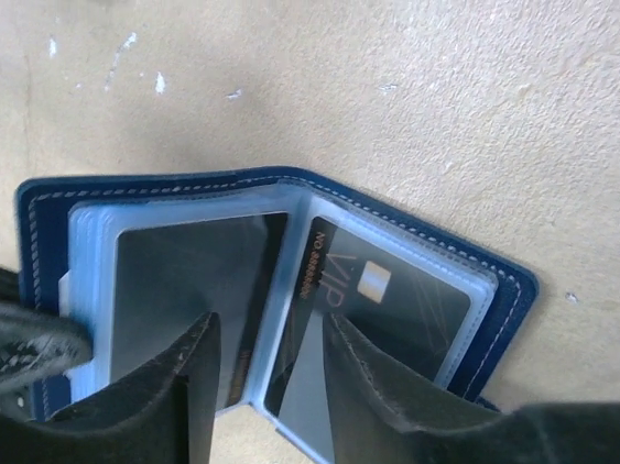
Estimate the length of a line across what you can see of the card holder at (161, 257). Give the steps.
Real size ≈ 12.7 cm
Edge pixels: (21, 265), (500, 355)
Size in pixels = √((500 - 21)² + (355 - 265)²) = 487 px
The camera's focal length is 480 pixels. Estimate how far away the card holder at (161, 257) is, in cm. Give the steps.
Distance from the camera = focal length · real size / size in pixels = 480 · 12.7 / 487 = 12.5 cm
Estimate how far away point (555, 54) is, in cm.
10.5
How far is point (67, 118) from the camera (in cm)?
22.0
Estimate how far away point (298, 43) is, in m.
0.14
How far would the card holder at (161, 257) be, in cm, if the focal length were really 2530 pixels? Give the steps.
Distance from the camera = focal length · real size / size in pixels = 2530 · 12.7 / 487 = 66.0 cm
